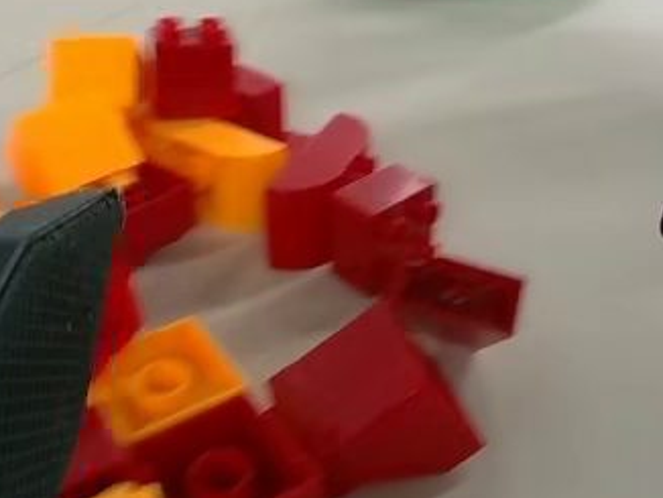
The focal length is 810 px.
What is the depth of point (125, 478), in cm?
16.4
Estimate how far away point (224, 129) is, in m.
0.283
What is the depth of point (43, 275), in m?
0.076
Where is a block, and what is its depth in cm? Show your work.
Location: (365, 401)
Edge pixels: (325, 341), (412, 476)
Apparent size = √((412 − 325)² + (476 − 341)²) = 161 px
Real size ≈ 3.6 cm
Depth = focal length × real size ÷ apparent size = 810 × 3.6 ÷ 161 = 18.1 cm
